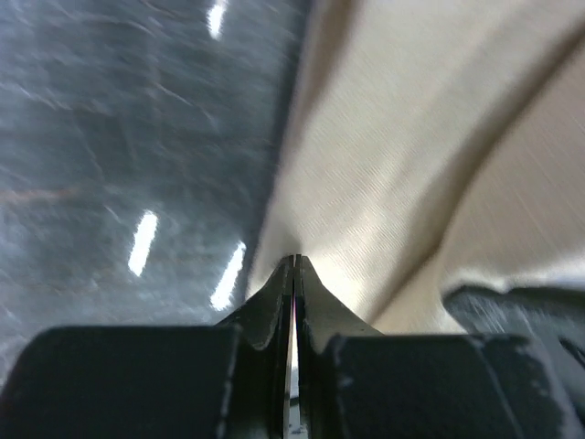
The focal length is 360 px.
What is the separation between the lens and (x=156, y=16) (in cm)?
7.4

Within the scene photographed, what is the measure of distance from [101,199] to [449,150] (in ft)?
0.393

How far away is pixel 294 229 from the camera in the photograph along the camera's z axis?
13.7cm

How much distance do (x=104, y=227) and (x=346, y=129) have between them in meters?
0.079

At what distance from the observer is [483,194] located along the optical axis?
14.4 cm

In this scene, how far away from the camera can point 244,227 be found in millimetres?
129

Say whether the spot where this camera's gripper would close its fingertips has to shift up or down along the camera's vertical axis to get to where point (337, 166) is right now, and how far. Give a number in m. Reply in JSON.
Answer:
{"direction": "up", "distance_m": 0.037}

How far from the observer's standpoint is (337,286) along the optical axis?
173 mm

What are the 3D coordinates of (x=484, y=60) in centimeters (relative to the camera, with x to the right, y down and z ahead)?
(6.0, -5.2, 11.4)

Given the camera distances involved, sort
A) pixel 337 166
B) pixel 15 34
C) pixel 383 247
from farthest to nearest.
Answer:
pixel 383 247 > pixel 337 166 > pixel 15 34

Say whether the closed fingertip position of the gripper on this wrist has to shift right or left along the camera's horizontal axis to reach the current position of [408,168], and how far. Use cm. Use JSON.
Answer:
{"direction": "right", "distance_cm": 4.3}

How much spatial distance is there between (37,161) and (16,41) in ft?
0.090

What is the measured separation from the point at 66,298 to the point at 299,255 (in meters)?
0.084

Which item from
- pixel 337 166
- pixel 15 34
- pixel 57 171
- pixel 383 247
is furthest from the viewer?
pixel 383 247

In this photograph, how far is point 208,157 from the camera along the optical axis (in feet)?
0.339

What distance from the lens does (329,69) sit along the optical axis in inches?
3.85

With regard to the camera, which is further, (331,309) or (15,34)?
(331,309)

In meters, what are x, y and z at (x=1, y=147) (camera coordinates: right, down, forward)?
(-0.067, -0.017, 0.080)

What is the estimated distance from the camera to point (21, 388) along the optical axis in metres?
0.030

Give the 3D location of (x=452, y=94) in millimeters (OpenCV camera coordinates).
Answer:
(51, -42, 119)

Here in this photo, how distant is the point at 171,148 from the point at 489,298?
0.379 feet

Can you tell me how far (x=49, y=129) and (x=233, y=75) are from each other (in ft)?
0.146

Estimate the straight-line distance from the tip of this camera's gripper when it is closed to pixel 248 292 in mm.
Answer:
26

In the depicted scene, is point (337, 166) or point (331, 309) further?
point (337, 166)

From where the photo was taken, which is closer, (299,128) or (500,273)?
(299,128)

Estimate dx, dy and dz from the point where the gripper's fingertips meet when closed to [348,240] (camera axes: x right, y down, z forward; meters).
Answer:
(0.023, -0.011, 0.001)

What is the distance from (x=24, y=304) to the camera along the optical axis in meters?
0.114
